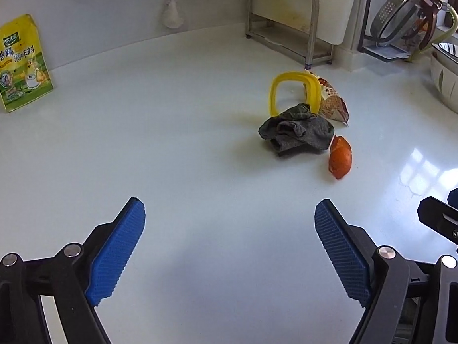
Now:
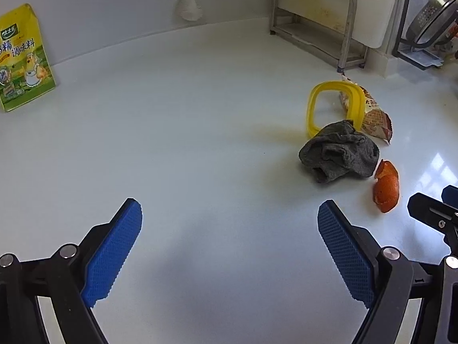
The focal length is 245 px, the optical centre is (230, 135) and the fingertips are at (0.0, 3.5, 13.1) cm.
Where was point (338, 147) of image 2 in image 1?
[290, 122]
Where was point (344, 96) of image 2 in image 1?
[305, 86]
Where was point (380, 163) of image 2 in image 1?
[334, 138]
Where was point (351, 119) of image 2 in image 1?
[308, 103]
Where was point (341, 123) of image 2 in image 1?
[297, 106]
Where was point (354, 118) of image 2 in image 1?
[311, 102]
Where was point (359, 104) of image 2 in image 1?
[315, 91]
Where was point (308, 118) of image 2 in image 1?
[270, 104]
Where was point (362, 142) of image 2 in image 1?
[313, 119]
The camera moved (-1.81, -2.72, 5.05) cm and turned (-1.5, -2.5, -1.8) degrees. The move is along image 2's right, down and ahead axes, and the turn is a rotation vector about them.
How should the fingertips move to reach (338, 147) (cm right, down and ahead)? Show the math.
Same point in image 1: (290, 122)
Lens distortion: too large to triangulate
Estimated depth ≈ 18.9 cm
Right of the camera ≈ 8.9 cm
Down from the camera ≈ 1.0 cm
From the fingertips = (right, down, depth) - fingertips = (8.9, 1.0, 18.9) - (0.0, 3.5, 13.1) = (8.9, -2.5, 5.8) cm
Between the fingers? no
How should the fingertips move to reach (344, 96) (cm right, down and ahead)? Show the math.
Same point in image 1: (305, 86)
Lens distortion: too large to triangulate
Estimated depth ≈ 31.1 cm
Right of the camera ≈ 15.8 cm
Down from the camera ≈ -5.4 cm
From the fingertips = (right, down, depth) - fingertips = (15.8, -5.4, 31.1) - (0.0, 3.5, 13.1) = (15.8, -8.9, 18.0) cm
Between the fingers? no
